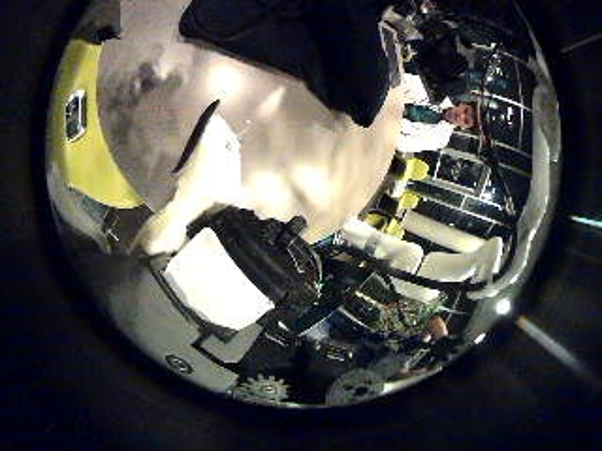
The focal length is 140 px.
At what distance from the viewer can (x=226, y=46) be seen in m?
0.125

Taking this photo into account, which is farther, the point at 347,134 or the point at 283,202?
the point at 347,134

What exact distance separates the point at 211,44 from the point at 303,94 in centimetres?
14.7

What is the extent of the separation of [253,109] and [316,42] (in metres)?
0.152

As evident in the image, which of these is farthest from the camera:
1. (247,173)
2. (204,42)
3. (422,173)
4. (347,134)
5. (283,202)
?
(422,173)

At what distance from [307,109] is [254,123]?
0.297ft

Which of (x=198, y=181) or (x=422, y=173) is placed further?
(x=422, y=173)

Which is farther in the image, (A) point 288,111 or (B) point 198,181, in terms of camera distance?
(A) point 288,111

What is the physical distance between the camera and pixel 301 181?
0.249m

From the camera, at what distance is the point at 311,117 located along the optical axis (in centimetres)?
23.3

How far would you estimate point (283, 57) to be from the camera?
17.1 centimetres

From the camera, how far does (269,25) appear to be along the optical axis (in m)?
0.142

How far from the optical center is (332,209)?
0.335 m

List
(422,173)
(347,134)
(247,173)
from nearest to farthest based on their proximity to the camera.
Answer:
(247,173)
(347,134)
(422,173)

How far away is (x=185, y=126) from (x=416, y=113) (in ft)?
3.774

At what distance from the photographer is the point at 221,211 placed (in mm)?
166

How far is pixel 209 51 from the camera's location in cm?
11.9

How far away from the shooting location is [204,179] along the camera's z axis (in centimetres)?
14.7

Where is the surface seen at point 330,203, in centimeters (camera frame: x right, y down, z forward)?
(6.4, 12.3, 32.3)

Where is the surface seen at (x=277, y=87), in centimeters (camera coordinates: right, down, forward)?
(-3.5, -8.9, 18.4)

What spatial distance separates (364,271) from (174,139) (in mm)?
613

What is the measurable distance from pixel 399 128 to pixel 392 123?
0.431 feet

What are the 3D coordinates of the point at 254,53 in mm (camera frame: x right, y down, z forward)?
(-59, -121, 147)
